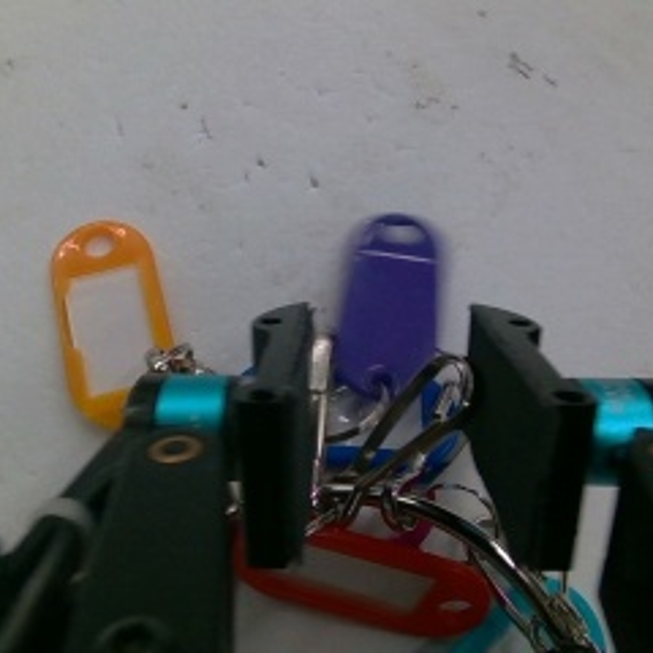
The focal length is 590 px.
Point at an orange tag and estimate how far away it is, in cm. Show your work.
Location: (104, 278)
Edges: (62, 333), (163, 315)
Size in pixels = sqrt((163 - 62)^2 + (333 - 315)^2) = 103 px
Real size ≈ 2.2 cm
Depth = focal length * real size / size in pixels = 590 * 2.2 / 103 = 12.6 cm
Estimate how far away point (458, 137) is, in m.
0.159
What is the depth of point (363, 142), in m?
0.154
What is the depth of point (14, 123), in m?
0.143
